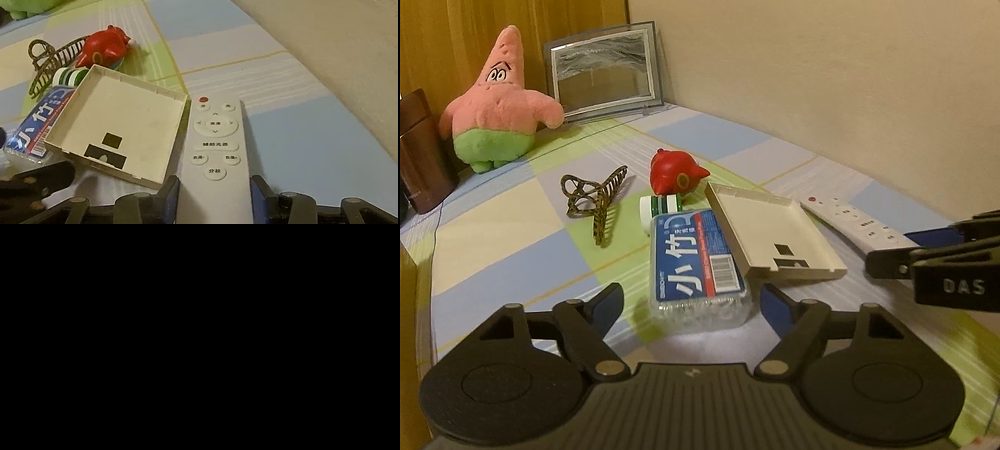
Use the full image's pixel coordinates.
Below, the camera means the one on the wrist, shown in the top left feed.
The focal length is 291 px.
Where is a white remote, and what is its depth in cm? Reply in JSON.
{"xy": [215, 150], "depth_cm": 15.7}
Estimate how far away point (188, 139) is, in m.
0.164
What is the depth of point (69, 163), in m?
0.177
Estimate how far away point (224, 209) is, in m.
0.125
